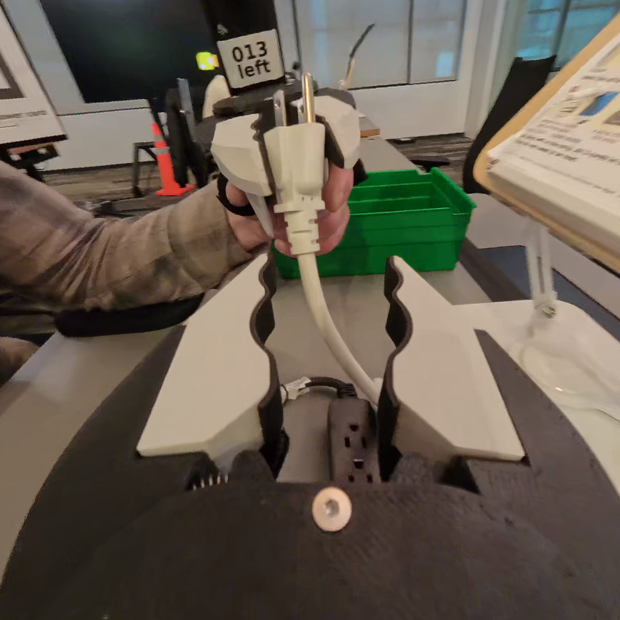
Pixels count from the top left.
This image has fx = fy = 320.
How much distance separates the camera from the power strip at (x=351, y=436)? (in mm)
249 millimetres
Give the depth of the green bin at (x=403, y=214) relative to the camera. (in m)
0.404 metres
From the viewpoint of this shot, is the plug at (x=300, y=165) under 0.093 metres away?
no
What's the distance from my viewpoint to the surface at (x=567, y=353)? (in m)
0.300 metres
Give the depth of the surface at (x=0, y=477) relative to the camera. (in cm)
29.3 centimetres
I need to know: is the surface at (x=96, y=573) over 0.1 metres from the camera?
no
